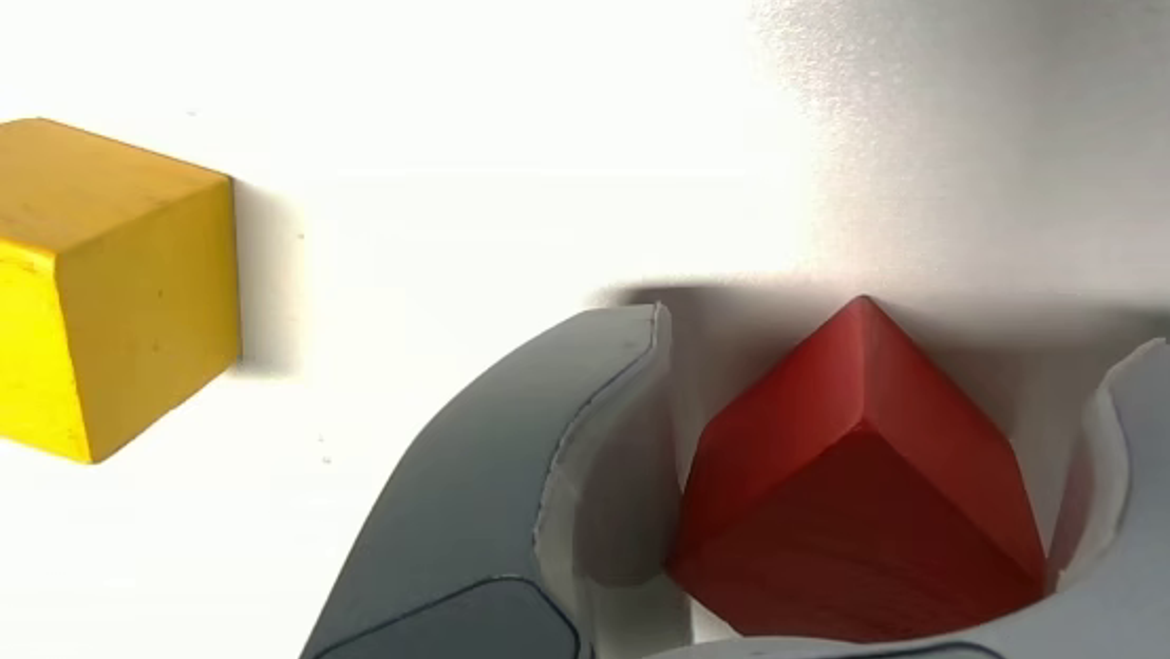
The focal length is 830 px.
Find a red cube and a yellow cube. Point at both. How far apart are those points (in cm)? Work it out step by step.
Red cube: pixel (862, 482), depth ~ 10.7 cm
Yellow cube: pixel (110, 286), depth ~ 13.0 cm
Offset in the image plane ~ 11.7 cm
Depth offset = 13.0 - 10.7 = 2.3 cm
Distance = sqrt(offset in the image plane**2 + depth offset**2) = sqrt(11.7**2 + 2.3**2) = 11.9 cm
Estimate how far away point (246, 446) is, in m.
0.184
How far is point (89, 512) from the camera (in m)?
0.208
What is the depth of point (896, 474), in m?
0.106
